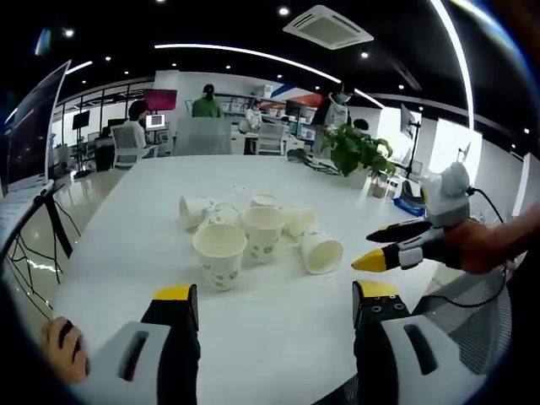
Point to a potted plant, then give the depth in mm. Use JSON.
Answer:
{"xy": [355, 147], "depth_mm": 742}

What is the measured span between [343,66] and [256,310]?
195.22 inches

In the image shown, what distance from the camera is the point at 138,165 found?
2.485 feet

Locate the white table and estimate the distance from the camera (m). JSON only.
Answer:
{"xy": [279, 355], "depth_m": 0.158}

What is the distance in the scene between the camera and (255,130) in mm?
3446

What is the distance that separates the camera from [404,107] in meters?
1.455

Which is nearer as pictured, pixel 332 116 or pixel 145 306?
pixel 145 306

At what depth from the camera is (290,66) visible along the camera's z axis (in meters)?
3.911

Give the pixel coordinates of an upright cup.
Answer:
(218, 253)

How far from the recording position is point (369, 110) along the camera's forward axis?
191.26 inches

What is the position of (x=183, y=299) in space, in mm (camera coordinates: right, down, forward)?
(-51, 54, 80)

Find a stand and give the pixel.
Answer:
(29, 126)

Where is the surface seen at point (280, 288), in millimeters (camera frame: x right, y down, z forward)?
(9, 139, 264)

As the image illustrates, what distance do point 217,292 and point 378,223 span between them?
0.523 meters

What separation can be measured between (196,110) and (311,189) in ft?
6.822

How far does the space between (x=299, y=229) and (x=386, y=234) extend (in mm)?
176

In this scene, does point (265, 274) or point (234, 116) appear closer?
point (265, 274)

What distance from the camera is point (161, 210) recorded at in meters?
0.416

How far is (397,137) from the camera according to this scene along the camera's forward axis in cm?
417.7

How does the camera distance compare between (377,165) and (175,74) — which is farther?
(175,74)

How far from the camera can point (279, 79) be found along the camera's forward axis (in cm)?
451.0

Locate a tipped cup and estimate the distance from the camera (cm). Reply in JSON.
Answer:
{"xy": [321, 251], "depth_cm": 30.1}
